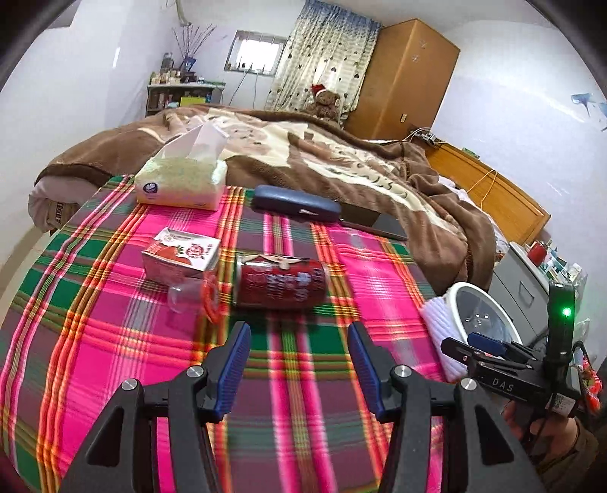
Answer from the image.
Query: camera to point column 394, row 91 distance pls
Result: 1442 mm
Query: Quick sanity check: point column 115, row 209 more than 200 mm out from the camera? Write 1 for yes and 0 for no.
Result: 1
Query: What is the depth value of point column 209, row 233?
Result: 282 mm
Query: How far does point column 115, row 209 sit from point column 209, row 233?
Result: 166 mm
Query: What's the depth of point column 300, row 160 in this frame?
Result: 756 mm
